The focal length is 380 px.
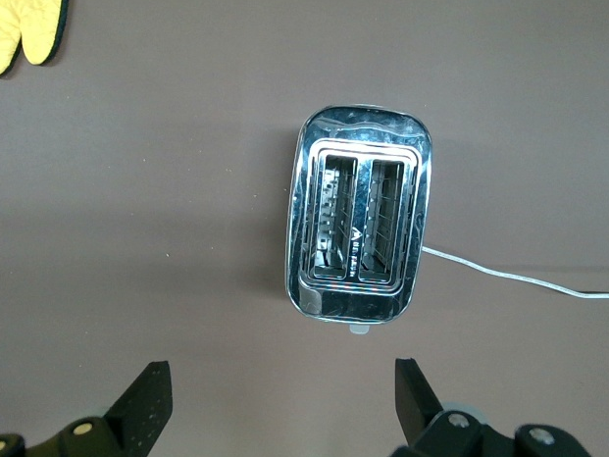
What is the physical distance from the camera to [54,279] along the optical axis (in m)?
0.622

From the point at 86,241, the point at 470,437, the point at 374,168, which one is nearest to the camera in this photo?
the point at 470,437

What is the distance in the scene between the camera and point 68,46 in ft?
1.881

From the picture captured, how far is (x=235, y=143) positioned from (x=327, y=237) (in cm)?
20.8

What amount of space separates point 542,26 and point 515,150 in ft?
0.609

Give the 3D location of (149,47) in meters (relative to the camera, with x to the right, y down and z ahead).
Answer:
(-0.235, -0.275, 0.573)

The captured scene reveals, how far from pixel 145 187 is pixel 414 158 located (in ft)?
1.366

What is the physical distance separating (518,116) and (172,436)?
785mm

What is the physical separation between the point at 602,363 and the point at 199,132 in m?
0.772

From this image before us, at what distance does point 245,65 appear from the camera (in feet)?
1.888

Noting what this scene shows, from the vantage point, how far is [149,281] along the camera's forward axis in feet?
2.045

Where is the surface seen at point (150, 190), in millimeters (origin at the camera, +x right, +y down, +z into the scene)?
(-244, -60, 603)

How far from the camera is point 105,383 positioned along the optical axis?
649 millimetres

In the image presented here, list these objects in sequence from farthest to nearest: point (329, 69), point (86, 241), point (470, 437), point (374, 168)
point (86, 241), point (329, 69), point (374, 168), point (470, 437)

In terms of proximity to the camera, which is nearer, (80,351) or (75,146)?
(75,146)

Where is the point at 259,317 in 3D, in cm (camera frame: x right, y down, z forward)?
(-7.5, 14.7, 63.1)

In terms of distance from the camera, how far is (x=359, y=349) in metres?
0.638

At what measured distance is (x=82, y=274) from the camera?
24.44 inches

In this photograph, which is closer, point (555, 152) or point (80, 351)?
point (555, 152)

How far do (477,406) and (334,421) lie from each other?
0.814ft

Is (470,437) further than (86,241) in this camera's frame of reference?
No

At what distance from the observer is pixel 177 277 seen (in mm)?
622

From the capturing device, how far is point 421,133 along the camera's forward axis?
0.413 m
